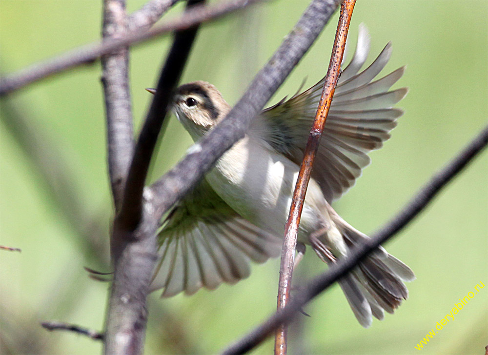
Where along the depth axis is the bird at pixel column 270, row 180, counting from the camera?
24.3 centimeters.
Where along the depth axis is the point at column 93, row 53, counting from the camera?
12.5 centimeters.
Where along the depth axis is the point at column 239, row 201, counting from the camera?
24.3 centimeters.
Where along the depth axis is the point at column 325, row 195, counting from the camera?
25.7 centimeters.
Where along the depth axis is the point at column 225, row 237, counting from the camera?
29.4 centimeters.
